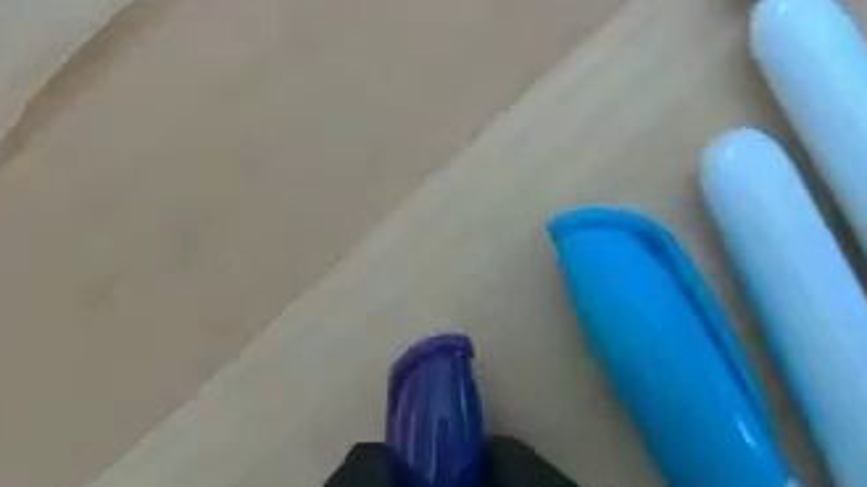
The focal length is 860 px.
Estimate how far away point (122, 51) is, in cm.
11.5
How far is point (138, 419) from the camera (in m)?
0.112
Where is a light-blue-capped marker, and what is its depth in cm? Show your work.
Pixel: (654, 325)
Edge pixels: (659, 470), (766, 413)
Apparent span = sqrt((766 - 659)^2 + (470 - 413)^2) = 121 px
Actual span ≈ 1.2 cm
Depth = focal length * actual span / apparent span = 860 * 1.2 / 121 = 8.5 cm
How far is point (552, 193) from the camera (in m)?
0.103
